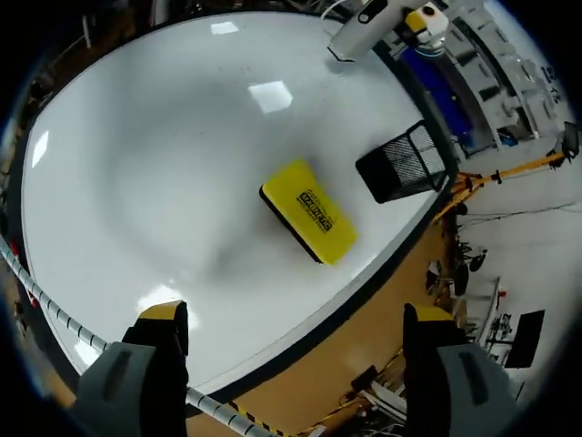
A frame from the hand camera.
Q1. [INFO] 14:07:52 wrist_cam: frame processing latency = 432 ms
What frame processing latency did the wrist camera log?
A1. The logged frame processing latency was 432 ms.

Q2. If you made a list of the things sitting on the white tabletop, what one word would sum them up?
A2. Stationery

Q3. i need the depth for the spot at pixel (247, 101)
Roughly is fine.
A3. About 20 centimeters

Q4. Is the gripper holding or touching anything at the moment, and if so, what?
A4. Nothing, it's empty

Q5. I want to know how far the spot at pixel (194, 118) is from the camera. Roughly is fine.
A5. About 18 centimeters

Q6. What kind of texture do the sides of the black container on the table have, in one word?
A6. Mesh

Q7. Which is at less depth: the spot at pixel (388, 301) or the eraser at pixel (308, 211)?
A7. The eraser at pixel (308, 211)

